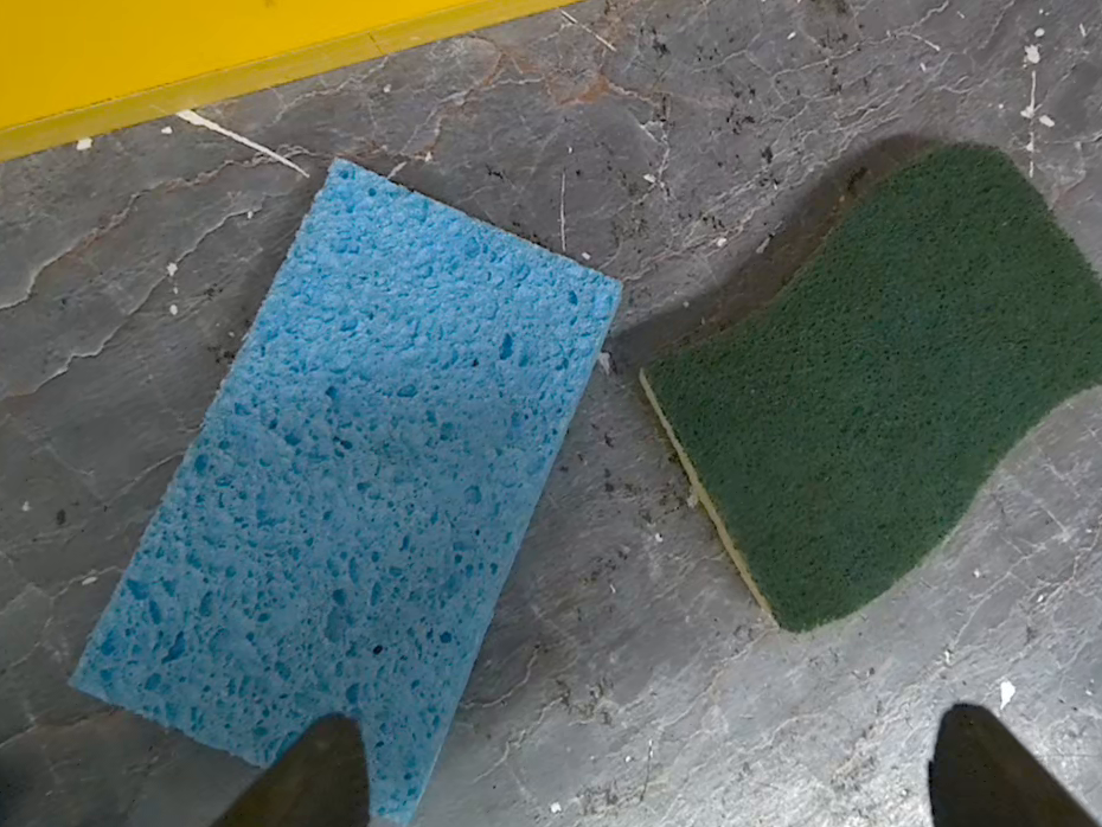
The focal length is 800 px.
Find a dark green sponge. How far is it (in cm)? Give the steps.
Position in the image: (847, 412)
Endpoints: (713, 519), (1071, 240)
Size in the image = sqrt((1071 - 713)**2 + (519 - 240)**2) = 454 px
Real size ~ 11.2 cm
Distance = focal length * real size / size in the image = 800 * 11.2 / 454 = 19.7 cm
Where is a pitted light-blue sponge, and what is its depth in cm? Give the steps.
Position in the image: (334, 536)
Endpoints: (205, 422), (513, 556)
Size in the image = sqrt((513 - 205)**2 + (556 - 422)**2) = 336 px
Real size ~ 7.4 cm
Distance = focal length * real size / size in the image = 800 * 7.4 / 336 = 17.6 cm
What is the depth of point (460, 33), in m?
0.220
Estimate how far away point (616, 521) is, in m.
0.199
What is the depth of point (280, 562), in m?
0.174
